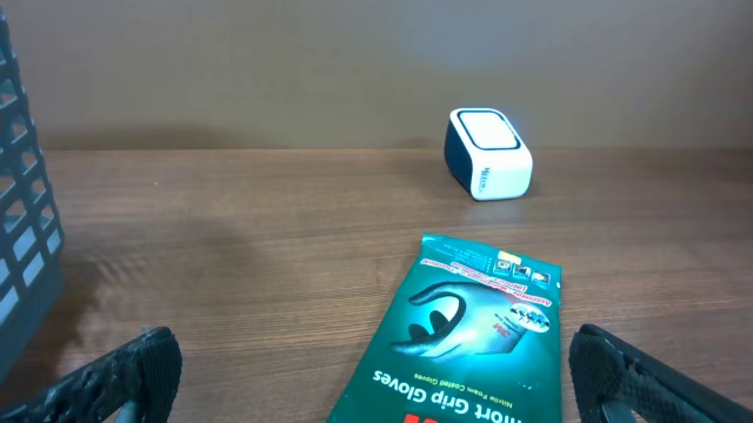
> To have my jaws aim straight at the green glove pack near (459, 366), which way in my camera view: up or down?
down
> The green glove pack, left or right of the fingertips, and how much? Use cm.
5.5 centimeters right
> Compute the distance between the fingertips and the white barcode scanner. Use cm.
42.1 centimeters
